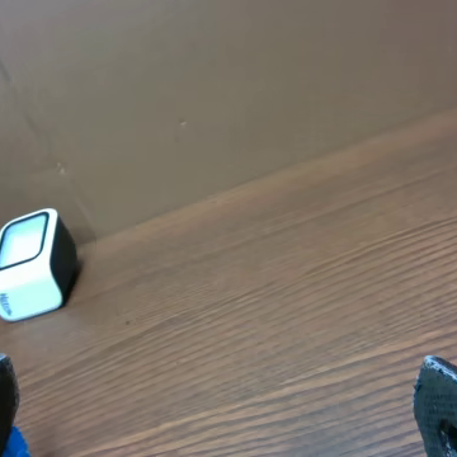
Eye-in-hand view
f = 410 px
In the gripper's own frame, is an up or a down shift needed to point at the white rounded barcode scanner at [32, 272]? down
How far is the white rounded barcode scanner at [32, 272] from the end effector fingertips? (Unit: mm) 449 millimetres
